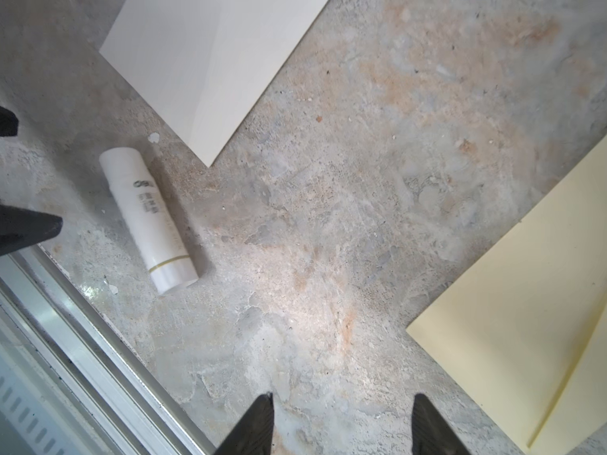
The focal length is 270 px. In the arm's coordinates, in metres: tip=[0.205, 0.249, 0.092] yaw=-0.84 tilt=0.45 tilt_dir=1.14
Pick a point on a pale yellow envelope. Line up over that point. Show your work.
Pale yellow envelope: at (547, 315)
Spot straight below the gripper: (357, 332)
Gap right in the picture ≈ 0.107 m
Gap up in the picture ≈ 0.016 m
Picture right, in the arm's axes = (cos(yaw), sin(yaw)) = (cos(-0.84), sin(-0.84)) = (0.667, -0.745)
Picture up, in the arm's axes = (-sin(yaw), cos(yaw)) = (0.745, 0.667)
Move = gap right · picture right + gap up · picture up = 0.107 · (0.667, -0.745) + 0.016 · (0.745, 0.667) = (0.083, -0.069) m
New position = tip + move = (0.205, 0.249) + (0.083, -0.069) = (0.288, 0.180) m
Distance to move = √(0.083² + (-0.069)²) = 0.108 m
Lined up before the move (within 0.02 m)? 0.108 ≥ 0.02, so no
